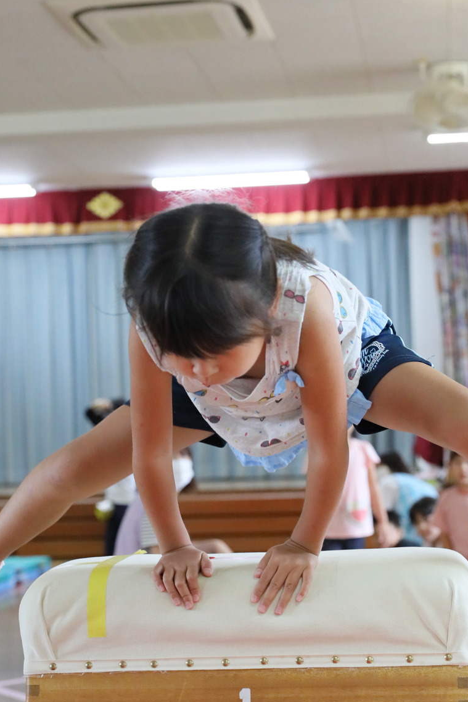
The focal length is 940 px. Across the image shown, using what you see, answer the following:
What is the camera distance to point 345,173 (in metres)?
6.95

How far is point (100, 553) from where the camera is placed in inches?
252

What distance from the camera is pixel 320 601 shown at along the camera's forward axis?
1220 mm

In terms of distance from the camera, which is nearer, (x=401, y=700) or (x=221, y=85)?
(x=401, y=700)

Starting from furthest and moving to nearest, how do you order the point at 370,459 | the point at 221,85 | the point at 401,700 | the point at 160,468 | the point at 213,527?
the point at 213,527 → the point at 221,85 → the point at 370,459 → the point at 160,468 → the point at 401,700

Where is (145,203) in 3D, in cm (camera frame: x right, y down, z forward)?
(-66, -109, 714)

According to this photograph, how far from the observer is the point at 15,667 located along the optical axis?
3.54m

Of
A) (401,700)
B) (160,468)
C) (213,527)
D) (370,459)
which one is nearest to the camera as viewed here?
(401,700)

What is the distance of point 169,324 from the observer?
1.19 m

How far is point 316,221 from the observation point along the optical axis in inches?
276

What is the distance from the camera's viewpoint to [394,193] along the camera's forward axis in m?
6.94

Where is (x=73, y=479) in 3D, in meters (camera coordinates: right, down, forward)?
(-0.27, 0.22, 1.59)

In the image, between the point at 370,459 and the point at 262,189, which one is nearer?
the point at 370,459

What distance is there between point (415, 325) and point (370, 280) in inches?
18.7

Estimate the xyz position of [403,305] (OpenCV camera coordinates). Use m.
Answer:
(1.26, -0.33, 7.02)

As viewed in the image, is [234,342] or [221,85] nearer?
[234,342]

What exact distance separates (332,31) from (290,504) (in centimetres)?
306

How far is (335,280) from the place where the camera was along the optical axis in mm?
1577

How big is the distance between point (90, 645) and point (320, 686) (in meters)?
0.31

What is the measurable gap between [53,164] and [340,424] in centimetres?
556

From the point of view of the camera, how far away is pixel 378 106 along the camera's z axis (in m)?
5.55

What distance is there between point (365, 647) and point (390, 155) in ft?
18.5

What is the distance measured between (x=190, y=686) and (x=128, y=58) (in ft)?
13.8
